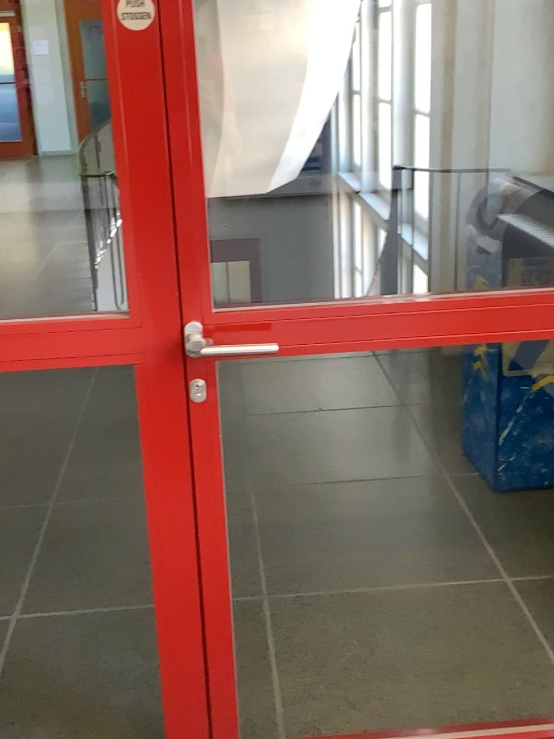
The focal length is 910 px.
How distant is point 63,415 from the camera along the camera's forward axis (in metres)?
4.08

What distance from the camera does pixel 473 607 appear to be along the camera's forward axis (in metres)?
2.64

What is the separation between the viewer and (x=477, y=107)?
4.61 meters

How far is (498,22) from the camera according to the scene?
4.46 m

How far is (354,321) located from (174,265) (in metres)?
0.35

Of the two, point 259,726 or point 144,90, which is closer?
point 144,90

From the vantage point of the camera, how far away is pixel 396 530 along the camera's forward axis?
10.0ft

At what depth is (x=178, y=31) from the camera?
4.85 ft

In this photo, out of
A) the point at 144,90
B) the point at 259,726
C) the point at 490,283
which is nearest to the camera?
the point at 144,90

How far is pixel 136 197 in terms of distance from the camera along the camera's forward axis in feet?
5.15

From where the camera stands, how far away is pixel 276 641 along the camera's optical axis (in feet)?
8.27

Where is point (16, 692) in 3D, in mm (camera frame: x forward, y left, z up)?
(2355, 661, -817)

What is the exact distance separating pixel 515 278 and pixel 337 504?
3.29ft

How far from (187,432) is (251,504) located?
5.12 ft

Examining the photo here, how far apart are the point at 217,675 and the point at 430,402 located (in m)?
2.32

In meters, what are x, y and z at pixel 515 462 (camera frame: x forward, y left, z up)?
(3.25, -0.84, -0.32)

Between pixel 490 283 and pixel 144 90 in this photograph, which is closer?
pixel 144 90

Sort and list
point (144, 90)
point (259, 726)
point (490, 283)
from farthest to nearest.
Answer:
point (490, 283) → point (259, 726) → point (144, 90)

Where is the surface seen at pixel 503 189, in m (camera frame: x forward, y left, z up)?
(3.11, -0.78, 0.62)

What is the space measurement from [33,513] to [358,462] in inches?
48.1

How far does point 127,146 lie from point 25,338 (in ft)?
1.32

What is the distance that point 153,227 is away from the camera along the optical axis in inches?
62.2
